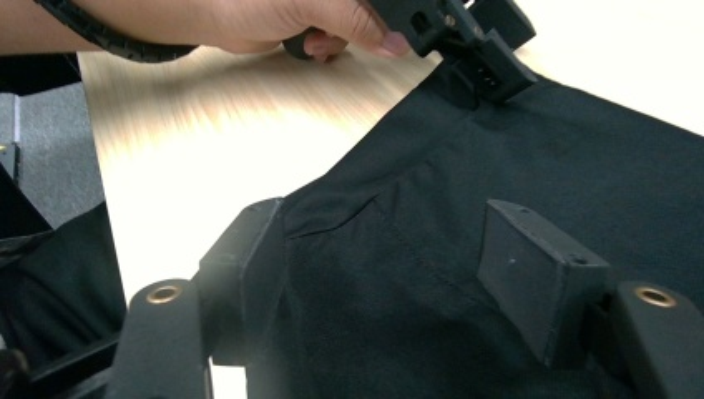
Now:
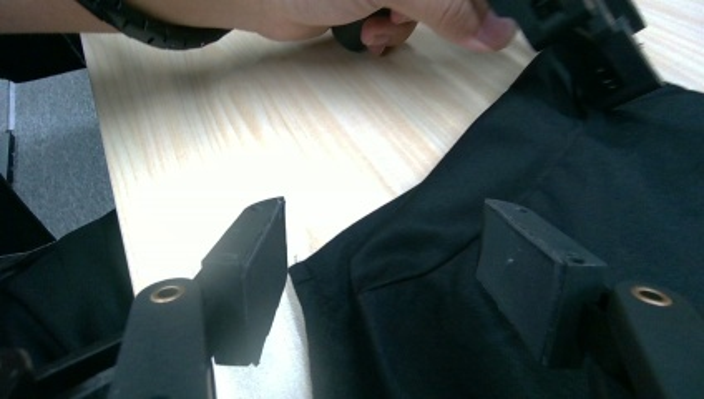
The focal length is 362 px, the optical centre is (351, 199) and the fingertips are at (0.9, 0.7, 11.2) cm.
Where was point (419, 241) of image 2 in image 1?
[332, 204]
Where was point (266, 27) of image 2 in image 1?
[224, 43]
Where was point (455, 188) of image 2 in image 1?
[366, 165]
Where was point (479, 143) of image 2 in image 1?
[386, 130]
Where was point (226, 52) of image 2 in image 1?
[198, 64]
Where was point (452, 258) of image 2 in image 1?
[354, 216]
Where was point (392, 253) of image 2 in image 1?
[311, 214]
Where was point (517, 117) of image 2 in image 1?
[418, 109]
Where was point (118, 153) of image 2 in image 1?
[106, 149]
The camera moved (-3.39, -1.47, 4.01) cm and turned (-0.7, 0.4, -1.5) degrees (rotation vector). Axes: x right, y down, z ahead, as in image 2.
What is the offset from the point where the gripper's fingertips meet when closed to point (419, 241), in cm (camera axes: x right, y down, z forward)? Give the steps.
In image 1: (332, 204)
Lens distortion: small
With the camera's turn undone = (332, 204) rotated by (0.7, -0.4, 1.5) degrees = (329, 199)
Parallax in x = 329 - 419 = -90 px
Pixels from centre = 329 - 351 = -22 px
Depth = (focal length * move right - pixels from centre * move ahead) / parallax = (362 * (-3.39) - (-22) * 4.01) / (-90) = (-1227.18 - (-88.22)) / (-90) = -1138.96 / (-90) = 12.7 cm
Right of the camera = (x - centre x) * depth / focal length = (419 - 351) * 12.7 / 362 = 2.4 cm
Down from the camera = (y - centre y) * depth / focal length = (241 - 199) * 12.7 / 362 = 1.5 cm
From the fingertips = (right, down, depth) - fingertips = (2.4, 1.5, 12.7) - (0.9, 0.7, 11.2) = (1.5, 0.8, 1.5) cm
Would the fingertips close on that exact spot? maybe
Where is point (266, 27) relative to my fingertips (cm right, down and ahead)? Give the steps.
In image 1: (224, 43)
Lens distortion: small
With the camera's turn undone = (224, 43) rotated by (0.7, -0.4, 1.5) degrees = (225, 34)
Parallax in x = 225 - 266 = -41 px
Pixels from centre = 225 - 351 = -126 px
Depth = (focal length * move right - pixels from centre * move ahead) / parallax = (362 * (-3.39) - (-126) * 4.01) / (-41) = (-1227.18 - (-505.26)) / (-41) = -721.92 / (-41) = 17.6 cm
Right of the camera = (x - centre x) * depth / focal length = (266 - 351) * 17.6 / 362 = -4.1 cm
Down from the camera = (y - centre y) * depth / focal length = (27 - 199) * 17.6 / 362 = -8.4 cm
From the fingertips = (right, down, depth) - fingertips = (-4.1, -8.4, 17.6) - (0.9, 0.7, 11.2) = (-5.0, -9.1, 6.4) cm
Would the fingertips close on that exact spot? no
